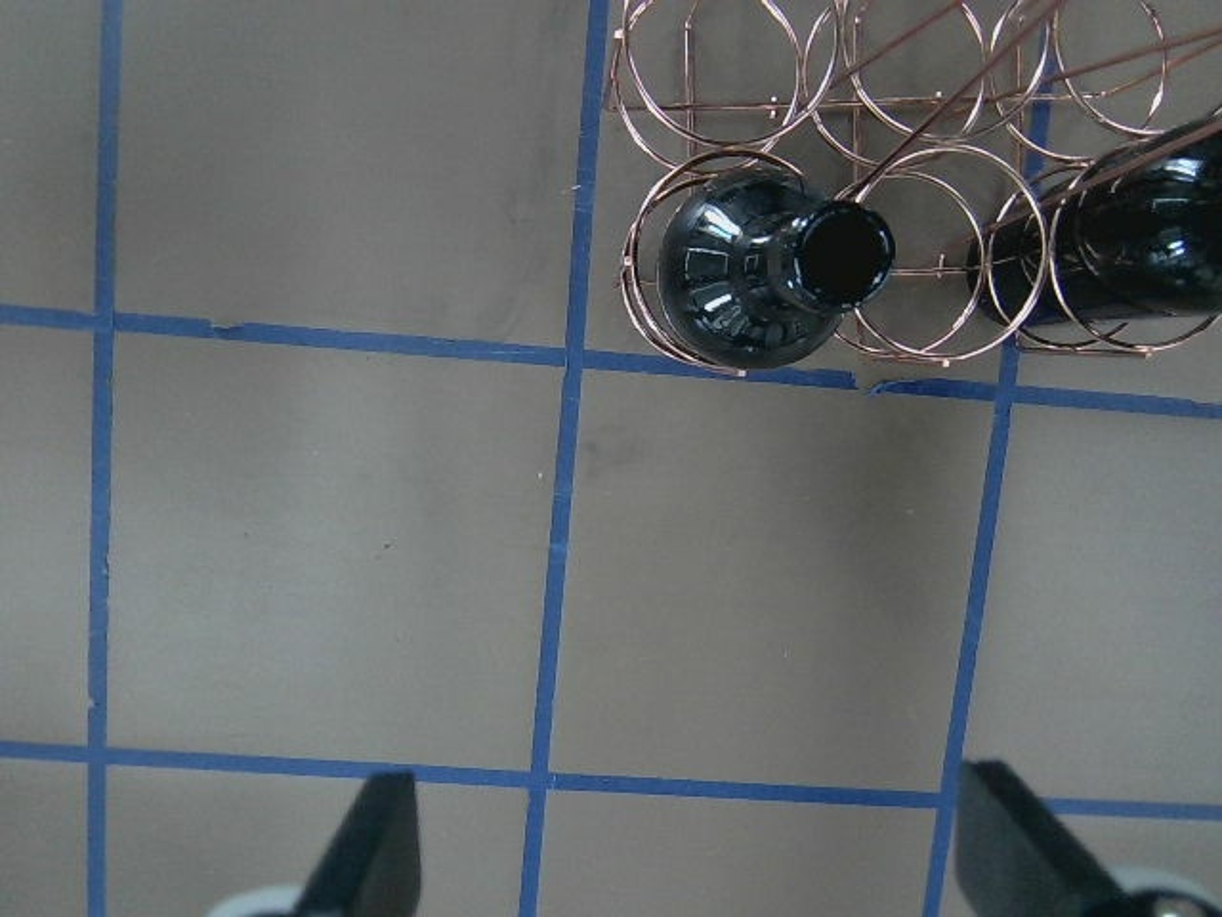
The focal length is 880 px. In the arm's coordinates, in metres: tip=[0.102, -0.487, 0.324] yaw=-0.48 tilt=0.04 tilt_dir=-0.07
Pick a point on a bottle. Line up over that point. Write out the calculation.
Bottle: pixel (1138, 237)
Where the gripper would land: (616, 520)
Offset right in the image ≈ 0.189 m
Offset up in the image ≈ 0.124 m
Image right, in the arm's axes = (cos(yaw), sin(yaw)) = (cos(-0.48), sin(-0.48)) = (0.887, -0.462)
Image up, in the arm's axes = (-sin(yaw), cos(yaw)) = (0.462, 0.887)
Move = offset right · image right + offset up · image up = 0.189 · (0.887, -0.462) + 0.124 · (0.462, 0.887) = (0.225, 0.023) m
Target = tip + move = (0.102, -0.487) + (0.225, 0.023) = (0.327, -0.464) m
Distance to move = √(0.225² + 0.023²) = 0.226 m
Lined up before the move (within 0.02 m)? 0.226 ≥ 0.02, so no
